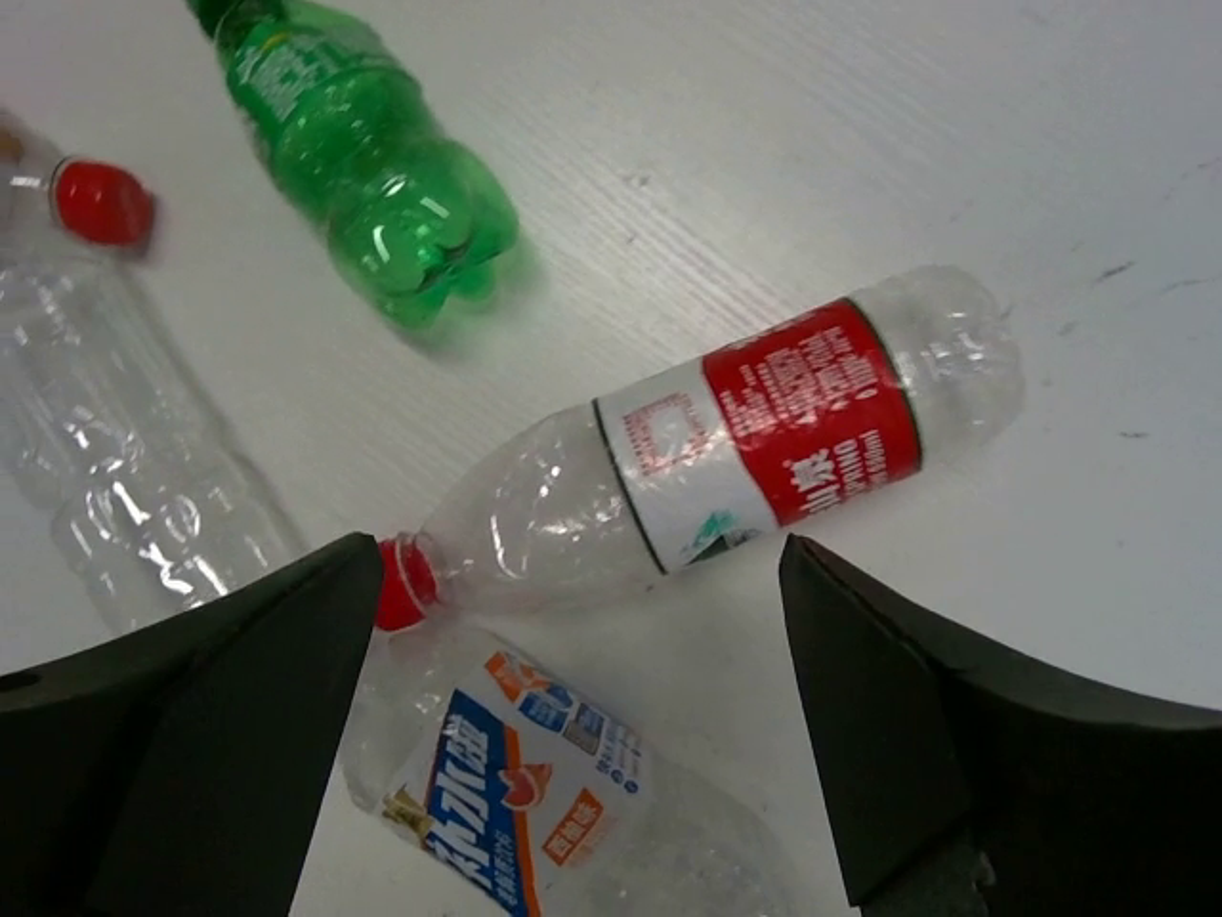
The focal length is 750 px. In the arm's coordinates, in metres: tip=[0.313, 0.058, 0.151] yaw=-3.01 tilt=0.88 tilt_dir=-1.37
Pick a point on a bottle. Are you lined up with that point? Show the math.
Bottle: at (642, 482)
Where the gripper would land if lowered straight down: (613, 520)
Offset right in the image ≈ 0.009 m
Offset up in the image ≈ 0.012 m
Image right, in the arm's axes = (cos(yaw), sin(yaw)) = (cos(-3.01), sin(-3.01)) = (-0.991, -0.131)
Image up, in the arm's axes = (-sin(yaw), cos(yaw)) = (0.131, -0.991)
Move = offset right * image right + offset up * image up = 0.009 * (-0.991, -0.131) + 0.012 * (0.131, -0.991) = (-0.007, -0.013) m
Target = tip + move = (0.313, 0.058) + (-0.007, -0.013) = (0.306, 0.045) m
Distance to move = sqrt((-0.007)^2 + (-0.013)^2) = 0.015 m
Lined up (within 0.02 m)? 0.015 < 0.02, so yes
